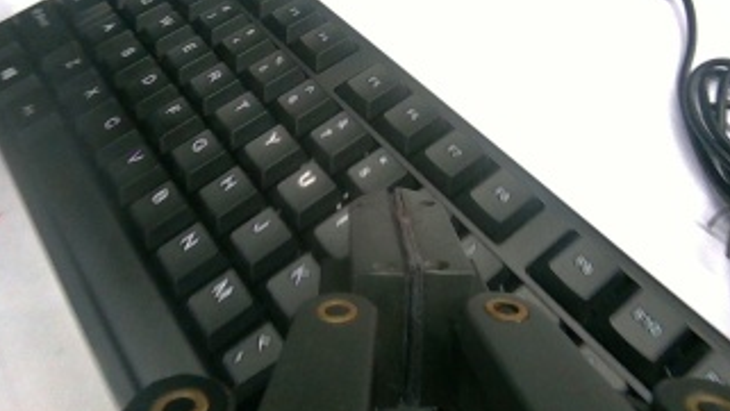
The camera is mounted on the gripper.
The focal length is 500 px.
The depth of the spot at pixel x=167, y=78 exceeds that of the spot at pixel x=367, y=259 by 8.9 centimetres.
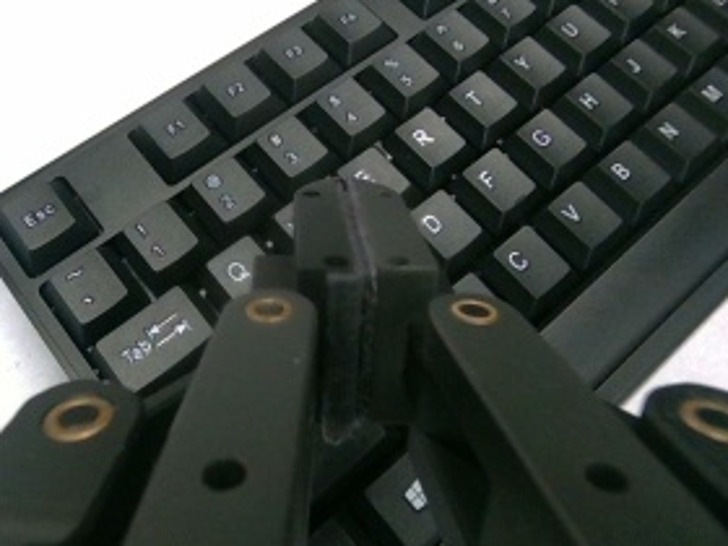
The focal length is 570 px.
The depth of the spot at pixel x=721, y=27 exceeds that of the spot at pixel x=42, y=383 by 4.2 centimetres.
